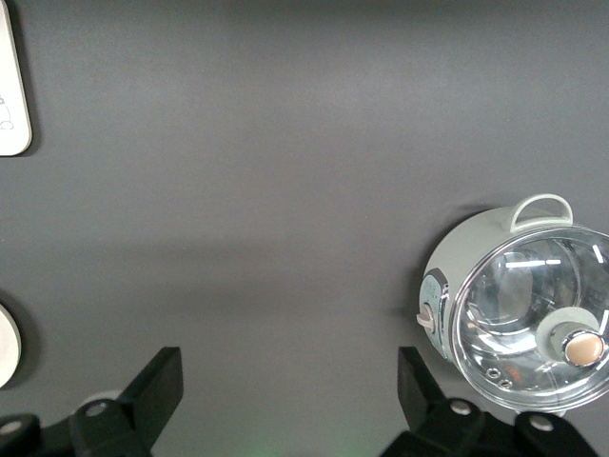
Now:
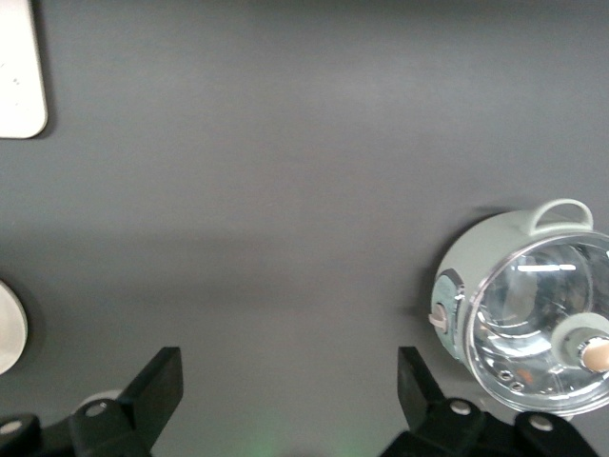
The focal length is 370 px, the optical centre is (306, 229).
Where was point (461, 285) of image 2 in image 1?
[445, 284]
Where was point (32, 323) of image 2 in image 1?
[26, 337]
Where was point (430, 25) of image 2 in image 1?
[405, 27]
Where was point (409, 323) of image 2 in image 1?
[400, 323]
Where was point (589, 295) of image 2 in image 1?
[577, 289]
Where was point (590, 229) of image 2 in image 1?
[570, 223]
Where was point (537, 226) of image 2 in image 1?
[517, 222]
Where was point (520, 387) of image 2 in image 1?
[509, 384]
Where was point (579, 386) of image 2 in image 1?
[568, 381]
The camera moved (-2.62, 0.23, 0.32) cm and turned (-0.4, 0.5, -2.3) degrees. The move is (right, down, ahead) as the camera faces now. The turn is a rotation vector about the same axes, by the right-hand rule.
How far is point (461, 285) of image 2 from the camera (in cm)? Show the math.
In image 1: (445, 284)
Lens distortion: small
Without the rotation = (445, 284) rotated by (0.4, -0.5, 2.3) degrees = (439, 287)
Parallax in x = 439 - 461 = -22 px
Pixels from centre = 439 - 306 = 133 px
Depth = (focal length × move right - pixels from centre × move ahead) / parallax = (370 × (-2.62) - 133 × 0.32) / (-22) = (-969.4 - 42.56) / (-22) = -1011.96 / (-22) = 46.0 cm
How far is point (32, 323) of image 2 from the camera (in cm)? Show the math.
In image 1: (26, 337)
Lens distortion: small
Without the rotation = (26, 337) rotated by (0.4, -0.5, 2.3) degrees = (17, 323)
Parallax in x = 17 - 32 = -15 px
Pixels from centre = 17 - 306 = -289 px
Depth = (focal length × move right - pixels from centre × move ahead) / parallax = (370 × (-2.62) - (-289) × 0.32) / (-15) = (-969.4 - (-92.48)) / (-15) = -876.92 / (-15) = 58.5 cm
